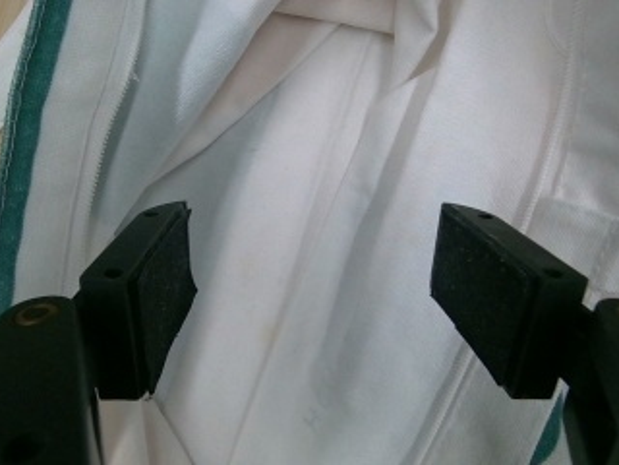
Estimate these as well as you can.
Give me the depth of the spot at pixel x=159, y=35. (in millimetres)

Depth: 159 mm.

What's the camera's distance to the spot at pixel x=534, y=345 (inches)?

The spot at pixel x=534, y=345 sits about 3.0 in away.

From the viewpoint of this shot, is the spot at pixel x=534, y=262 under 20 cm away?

yes

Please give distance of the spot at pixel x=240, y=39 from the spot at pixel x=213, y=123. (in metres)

~0.045 m

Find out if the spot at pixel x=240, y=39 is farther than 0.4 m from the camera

no

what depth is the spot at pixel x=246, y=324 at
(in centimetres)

Depth: 19.4 cm.

